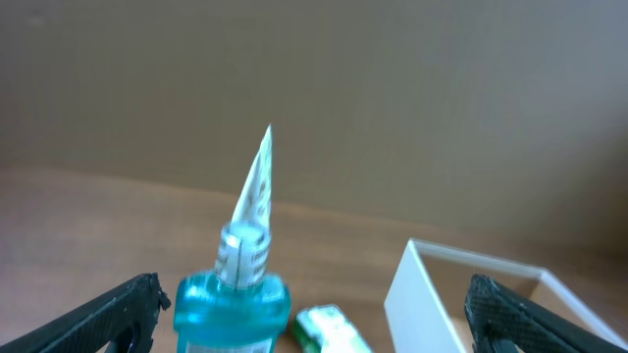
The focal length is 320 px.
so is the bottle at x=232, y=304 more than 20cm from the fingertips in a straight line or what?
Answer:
No.
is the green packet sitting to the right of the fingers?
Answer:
Yes.
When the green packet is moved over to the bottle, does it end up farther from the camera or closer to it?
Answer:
closer
